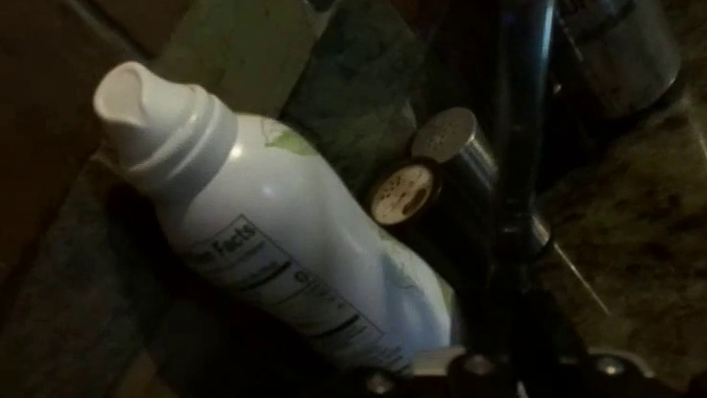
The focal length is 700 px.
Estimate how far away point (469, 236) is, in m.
0.29
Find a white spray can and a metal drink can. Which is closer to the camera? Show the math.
White spray can: pixel (320, 245), depth ≈ 20.9 cm
Metal drink can: pixel (617, 35), depth ≈ 31.5 cm
Comparison: 20.9 < 31.5
Closer: white spray can
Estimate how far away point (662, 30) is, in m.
0.33
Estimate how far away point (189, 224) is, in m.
0.20
